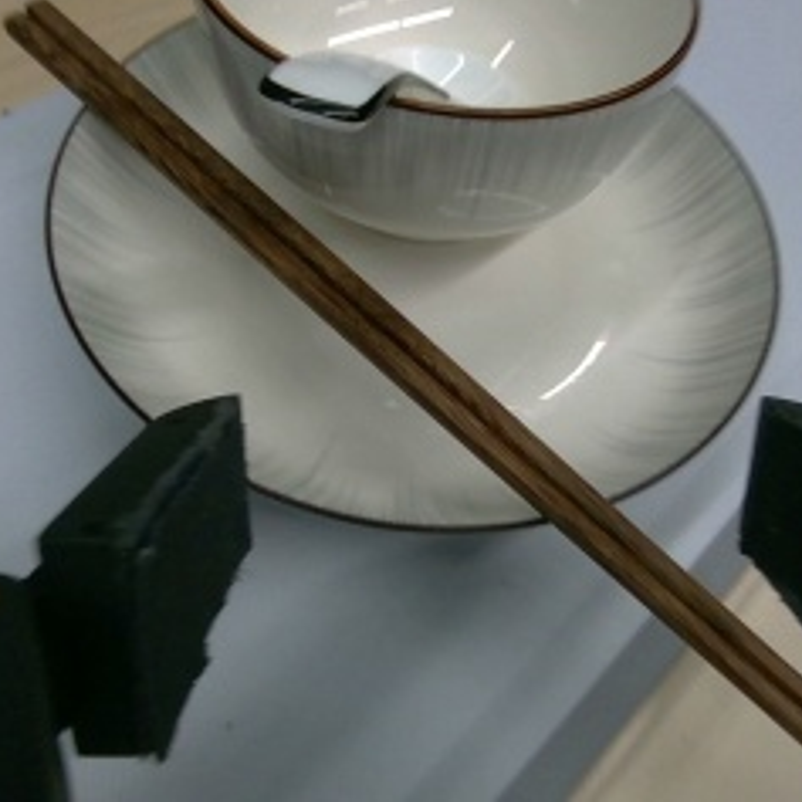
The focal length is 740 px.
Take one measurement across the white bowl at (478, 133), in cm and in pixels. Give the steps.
Real size ≈ 8.9 cm
Edges: (238, 115), (654, 115)
Size in the image = 654 - 238 = 416 px
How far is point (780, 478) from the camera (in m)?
0.090
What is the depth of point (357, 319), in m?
0.153
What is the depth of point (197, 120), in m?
0.207
